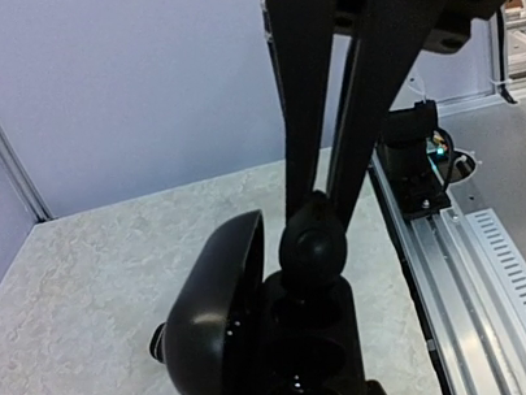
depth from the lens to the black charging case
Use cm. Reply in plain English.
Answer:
Roughly 7.9 centimeters.
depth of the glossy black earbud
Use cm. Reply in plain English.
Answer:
Roughly 10.0 centimeters.
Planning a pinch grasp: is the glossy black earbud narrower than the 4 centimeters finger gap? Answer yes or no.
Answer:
Yes
